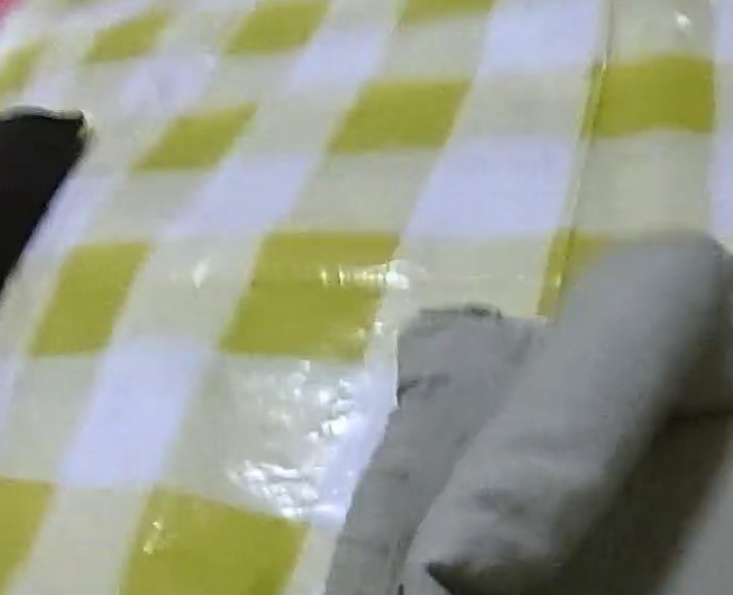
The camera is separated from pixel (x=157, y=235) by 36cm.
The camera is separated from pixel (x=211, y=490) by 26cm.
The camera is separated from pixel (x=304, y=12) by 49cm.
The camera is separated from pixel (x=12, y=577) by 27cm.
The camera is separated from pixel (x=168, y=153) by 42cm.
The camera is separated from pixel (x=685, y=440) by 17cm.
